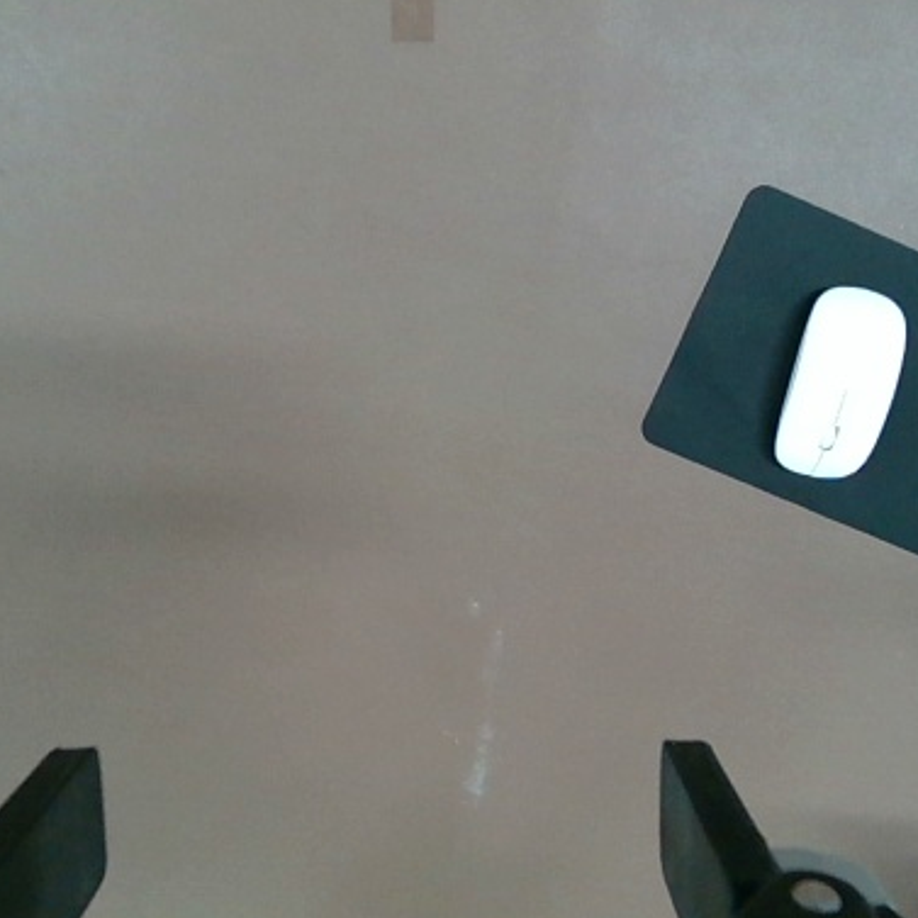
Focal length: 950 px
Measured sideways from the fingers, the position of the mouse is 9.2 in right.
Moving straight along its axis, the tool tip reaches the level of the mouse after 14.6 in.
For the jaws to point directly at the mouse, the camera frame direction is up.
